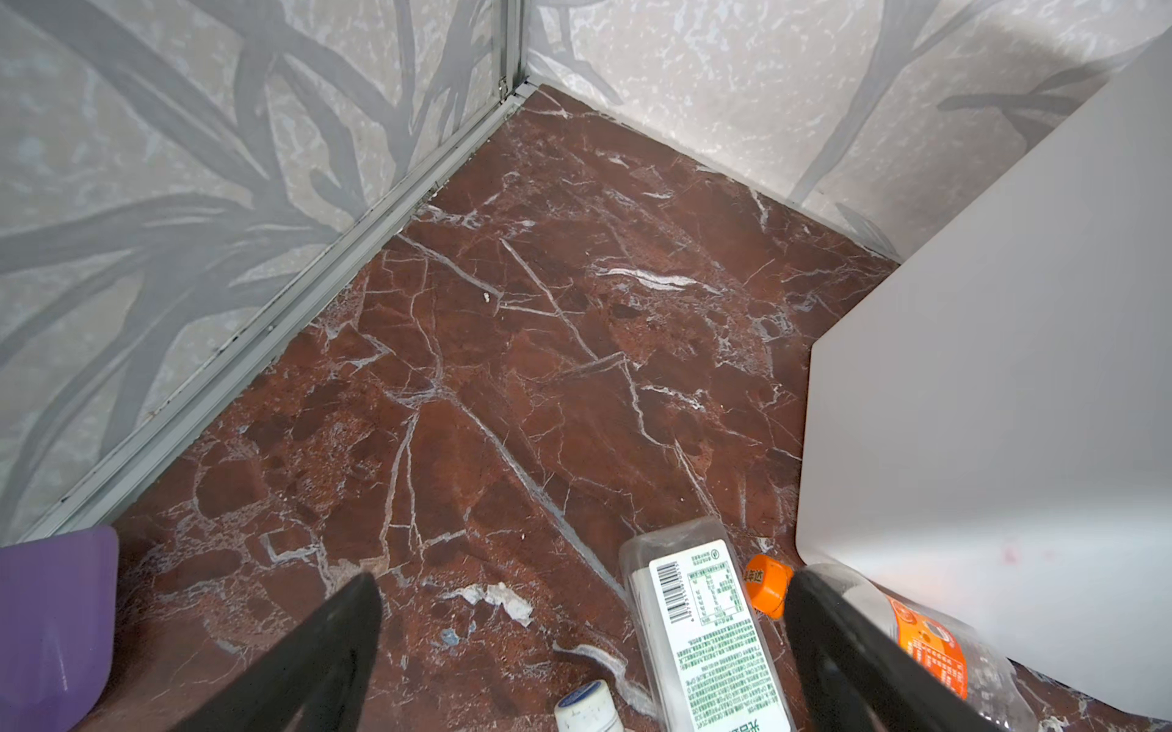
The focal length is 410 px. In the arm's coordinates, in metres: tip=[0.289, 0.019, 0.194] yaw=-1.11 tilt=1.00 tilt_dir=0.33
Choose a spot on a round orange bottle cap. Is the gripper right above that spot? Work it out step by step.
Round orange bottle cap: at (766, 575)
Where the gripper would land: (519, 612)
Error right in the image ≈ 0.144 m
Error up in the image ≈ 0.018 m
Image right, in the arm's axes = (cos(yaw), sin(yaw)) = (cos(-1.11), sin(-1.11)) = (0.445, -0.896)
Image up, in the arm's axes = (-sin(yaw), cos(yaw)) = (0.896, 0.445)
Move = error right × image right + error up × image up = 0.144 × (0.445, -0.896) + 0.018 × (0.896, 0.445) = (0.080, -0.121) m
Target = tip + move = (0.289, 0.019) + (0.080, -0.121) = (0.369, -0.102) m
Length of the move = √(0.080² + (-0.121)²) = 0.145 m
Lined up (within 0.02 m)? 0.145 ≥ 0.02, so no
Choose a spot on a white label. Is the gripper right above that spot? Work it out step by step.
White label: at (718, 654)
Where the gripper would land: (519, 612)
Error right in the image ≈ 0.108 m
Error up in the image ≈ -0.019 m
Image right, in the arm's axes = (cos(yaw), sin(yaw)) = (cos(-1.11), sin(-1.11)) = (0.445, -0.896)
Image up, in the arm's axes = (-sin(yaw), cos(yaw)) = (0.896, 0.445)
Move = error right × image right + error up × image up = 0.108 × (0.445, -0.896) + (-0.019) × (0.896, 0.445) = (0.031, -0.105) m
Target = tip + move = (0.289, 0.019) + (0.031, -0.105) = (0.320, -0.086) m
Length of the move = √(0.031² + (-0.105)²) = 0.109 m
Lined up (within 0.02 m)? 0.109 ≥ 0.02, so no
